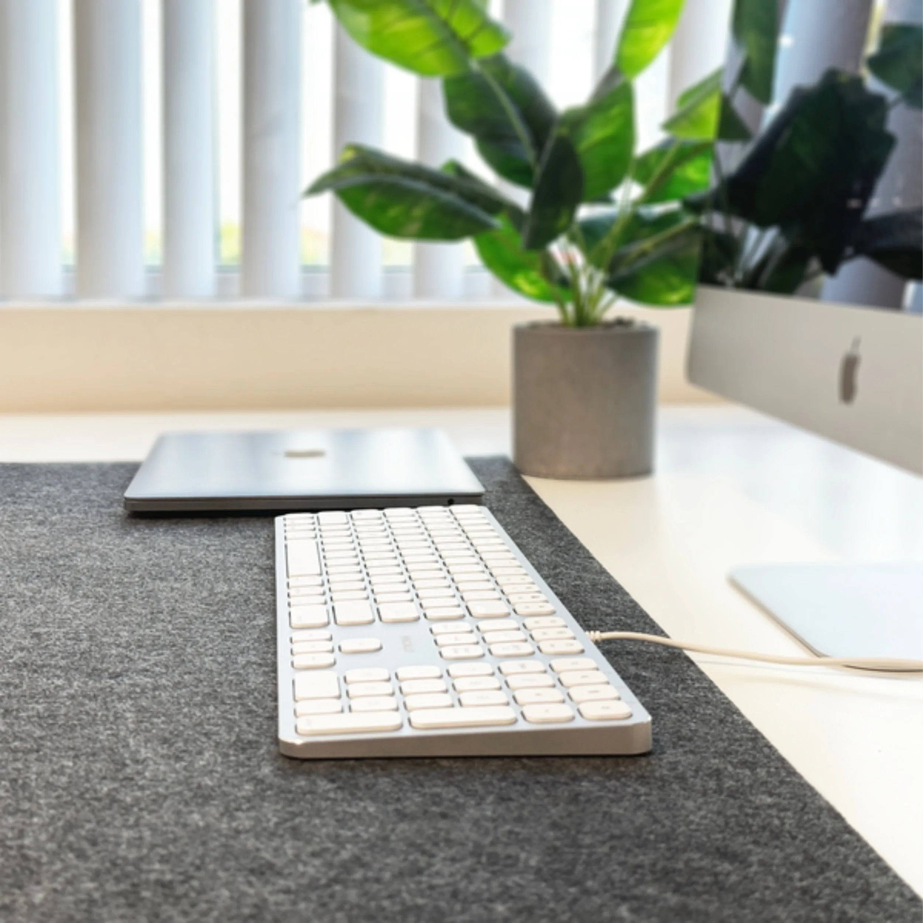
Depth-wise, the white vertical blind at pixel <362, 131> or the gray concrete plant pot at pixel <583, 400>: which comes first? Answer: gray concrete plant pot
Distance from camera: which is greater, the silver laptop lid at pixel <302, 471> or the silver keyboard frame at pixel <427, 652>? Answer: silver laptop lid
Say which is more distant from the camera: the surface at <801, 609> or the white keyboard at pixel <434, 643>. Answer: surface at <801, 609>
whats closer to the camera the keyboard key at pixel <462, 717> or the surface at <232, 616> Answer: keyboard key at pixel <462, 717>
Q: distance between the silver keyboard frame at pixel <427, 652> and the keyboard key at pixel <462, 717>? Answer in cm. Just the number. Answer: 5.4
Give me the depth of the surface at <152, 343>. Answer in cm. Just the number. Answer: 151.1
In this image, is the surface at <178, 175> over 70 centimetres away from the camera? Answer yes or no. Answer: Yes
